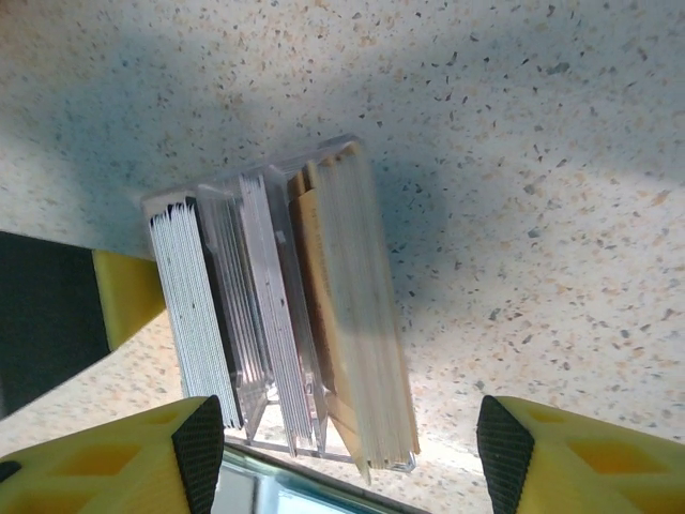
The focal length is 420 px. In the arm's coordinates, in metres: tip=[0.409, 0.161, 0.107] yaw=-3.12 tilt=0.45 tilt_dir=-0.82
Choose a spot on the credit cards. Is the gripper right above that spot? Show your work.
Credit cards: at (353, 321)
Where the gripper would land: (375, 378)
Offset right in the picture ≈ -0.006 m
Offset up in the picture ≈ 0.015 m
Picture right, in the arm's axes = (cos(yaw), sin(yaw)) = (cos(-3.12), sin(-3.12)) = (-1.000, -0.022)
Picture up, in the arm's axes = (-sin(yaw), cos(yaw)) = (0.022, -1.000)
Move = offset right × picture right + offset up × picture up = -0.006 × (-1.000, -0.022) + 0.015 × (0.022, -1.000) = (0.006, -0.015) m
Target = tip + move = (0.409, 0.161) + (0.006, -0.015) = (0.415, 0.146) m
Length of the move = √(0.006² + (-0.015)²) = 0.016 m
Lined up (within 0.02 m)? 0.016 < 0.02, so yes
